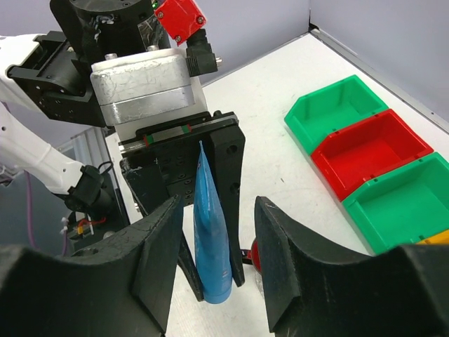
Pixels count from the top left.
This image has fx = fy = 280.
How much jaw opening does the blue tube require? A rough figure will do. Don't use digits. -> Two centimetres
